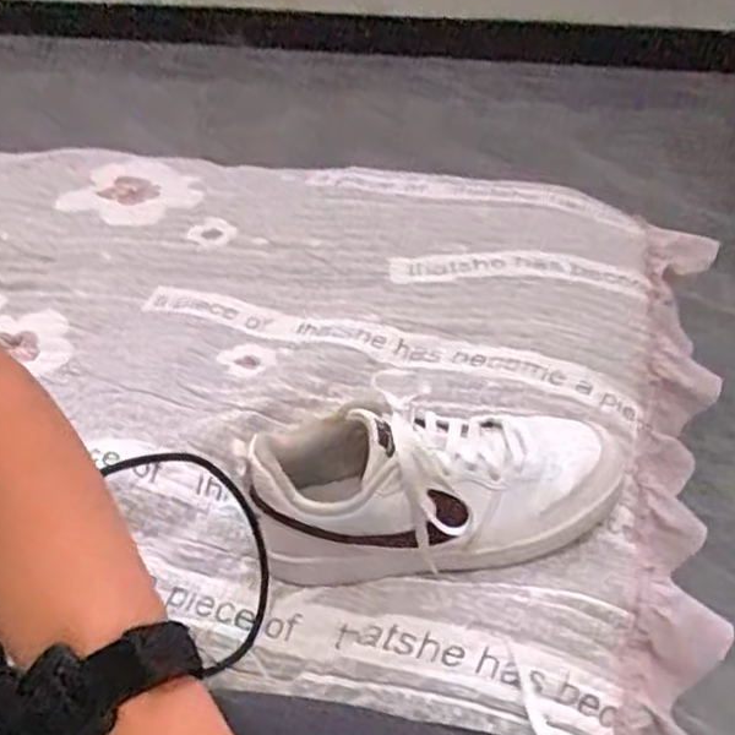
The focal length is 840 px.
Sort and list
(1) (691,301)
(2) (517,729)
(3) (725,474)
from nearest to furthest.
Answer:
(2) (517,729) → (3) (725,474) → (1) (691,301)

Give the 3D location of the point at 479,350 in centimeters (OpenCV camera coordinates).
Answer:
(9.0, -1.3, 67.6)

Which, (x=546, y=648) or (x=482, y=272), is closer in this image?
(x=546, y=648)

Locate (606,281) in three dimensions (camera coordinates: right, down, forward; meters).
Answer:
(0.212, -0.076, 0.754)

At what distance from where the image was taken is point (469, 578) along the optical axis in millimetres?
531

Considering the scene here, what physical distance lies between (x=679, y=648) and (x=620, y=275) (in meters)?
0.345

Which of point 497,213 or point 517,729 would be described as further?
point 497,213

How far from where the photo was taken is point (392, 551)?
521 millimetres

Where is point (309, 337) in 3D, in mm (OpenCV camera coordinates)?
(-48, -24, 696)

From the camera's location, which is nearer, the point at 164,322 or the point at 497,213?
the point at 164,322

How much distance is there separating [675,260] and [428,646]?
503 millimetres

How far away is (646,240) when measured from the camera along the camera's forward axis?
0.826m

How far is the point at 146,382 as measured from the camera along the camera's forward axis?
66.4cm

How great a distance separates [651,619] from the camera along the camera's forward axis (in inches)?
21.00

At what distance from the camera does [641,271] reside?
0.778m

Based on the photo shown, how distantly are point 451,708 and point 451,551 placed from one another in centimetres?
9.5

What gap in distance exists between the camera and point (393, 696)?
1.569 feet

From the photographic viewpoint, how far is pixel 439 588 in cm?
52.2

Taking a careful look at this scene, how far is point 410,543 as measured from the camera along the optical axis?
0.513m

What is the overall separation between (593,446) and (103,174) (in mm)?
590

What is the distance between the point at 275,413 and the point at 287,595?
6.11 inches

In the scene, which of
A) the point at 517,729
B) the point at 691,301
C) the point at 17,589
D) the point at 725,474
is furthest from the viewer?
the point at 691,301

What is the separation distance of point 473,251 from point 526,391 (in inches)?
6.69
